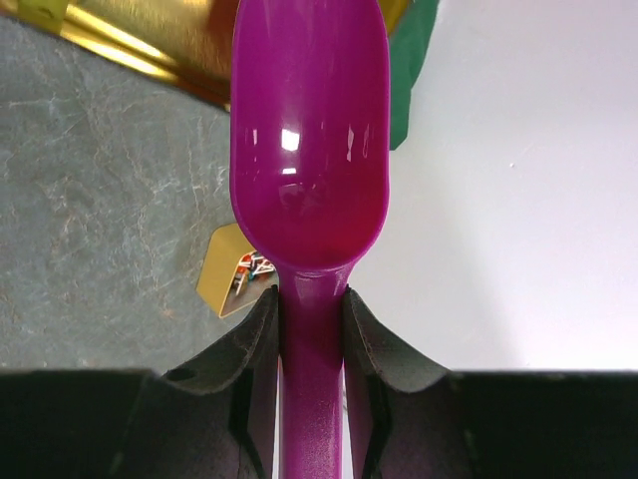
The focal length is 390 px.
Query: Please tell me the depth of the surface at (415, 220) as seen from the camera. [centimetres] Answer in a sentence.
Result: The surface at (415, 220) appears at a camera distance of 63.1 centimeters.
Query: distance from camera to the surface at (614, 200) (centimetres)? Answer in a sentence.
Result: Measured from the camera, the surface at (614, 200) is 45.9 centimeters away.
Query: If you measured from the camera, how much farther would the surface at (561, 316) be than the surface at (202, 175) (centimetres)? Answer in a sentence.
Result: How much farther the surface at (561, 316) is than the surface at (202, 175) from the camera: 14.9 centimeters.
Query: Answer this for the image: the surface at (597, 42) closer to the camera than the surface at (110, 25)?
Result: no
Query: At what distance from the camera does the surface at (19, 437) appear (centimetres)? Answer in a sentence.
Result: Measured from the camera, the surface at (19, 437) is 3.1 centimeters away.
